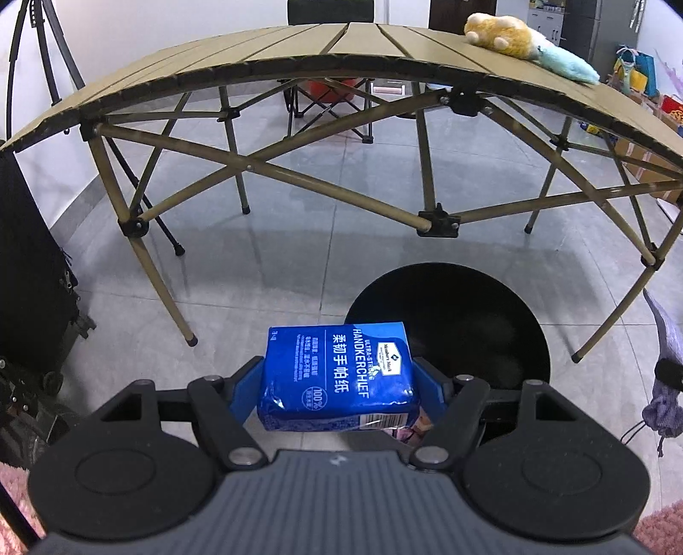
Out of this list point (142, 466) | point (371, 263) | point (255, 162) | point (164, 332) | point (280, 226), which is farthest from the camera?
point (280, 226)

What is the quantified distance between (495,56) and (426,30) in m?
0.324

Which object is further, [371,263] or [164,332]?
[371,263]

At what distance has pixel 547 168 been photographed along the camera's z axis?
1.110 m

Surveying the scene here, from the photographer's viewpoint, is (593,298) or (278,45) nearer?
(278,45)

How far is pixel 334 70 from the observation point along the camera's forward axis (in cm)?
17.5

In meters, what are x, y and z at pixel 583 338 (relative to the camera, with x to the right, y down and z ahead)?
(0.572, 0.123, 0.584)

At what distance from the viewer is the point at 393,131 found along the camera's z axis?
4.039 feet

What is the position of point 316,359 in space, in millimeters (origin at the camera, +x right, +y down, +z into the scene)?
(-11, 32, 139)

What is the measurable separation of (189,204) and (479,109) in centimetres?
90.6

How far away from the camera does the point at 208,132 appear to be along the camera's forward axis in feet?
4.196

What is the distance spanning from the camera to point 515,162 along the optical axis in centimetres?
111.1

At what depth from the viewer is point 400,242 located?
77.5cm

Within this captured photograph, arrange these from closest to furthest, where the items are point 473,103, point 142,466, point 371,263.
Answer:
point 142,466
point 473,103
point 371,263

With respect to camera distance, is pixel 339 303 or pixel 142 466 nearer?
pixel 142 466

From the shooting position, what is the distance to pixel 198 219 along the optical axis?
0.846 meters

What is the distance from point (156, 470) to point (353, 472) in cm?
4.1

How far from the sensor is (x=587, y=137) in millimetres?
1548

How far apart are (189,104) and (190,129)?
56.6cm

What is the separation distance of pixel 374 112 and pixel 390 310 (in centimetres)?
22.2

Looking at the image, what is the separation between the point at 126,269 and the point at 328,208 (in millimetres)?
589

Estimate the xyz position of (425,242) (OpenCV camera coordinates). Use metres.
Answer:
(0.213, -0.109, 0.775)

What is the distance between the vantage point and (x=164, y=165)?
1.092m
